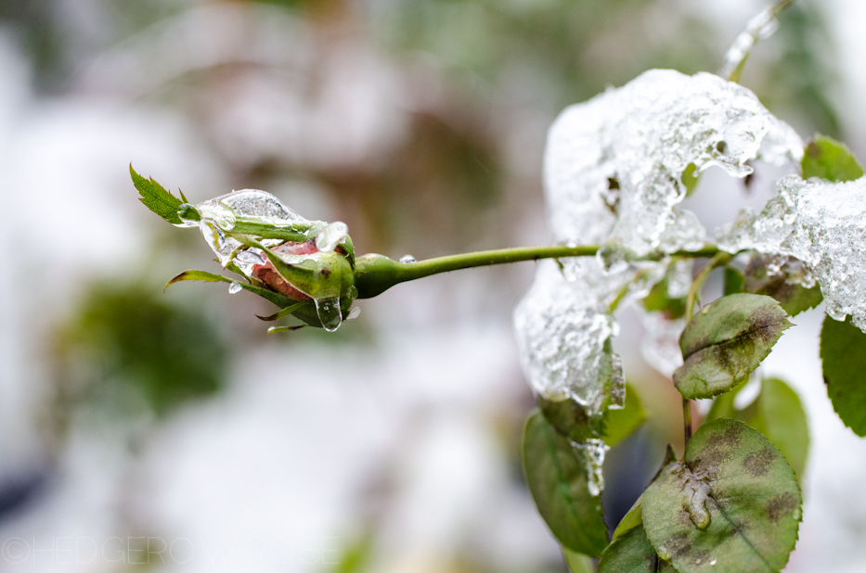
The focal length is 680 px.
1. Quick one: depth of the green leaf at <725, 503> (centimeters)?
11.9 cm.
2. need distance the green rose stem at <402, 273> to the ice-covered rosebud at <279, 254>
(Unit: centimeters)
2.2 cm.
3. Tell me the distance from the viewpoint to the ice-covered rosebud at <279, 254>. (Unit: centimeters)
11.9 cm.
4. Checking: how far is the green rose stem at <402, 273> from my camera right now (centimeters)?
12.4 cm.
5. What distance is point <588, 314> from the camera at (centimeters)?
16.5 cm.
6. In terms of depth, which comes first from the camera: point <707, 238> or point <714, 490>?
Point <714, 490>.
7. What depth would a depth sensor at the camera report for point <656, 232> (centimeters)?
15.0 cm.
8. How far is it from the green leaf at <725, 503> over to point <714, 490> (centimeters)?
0.3 cm.
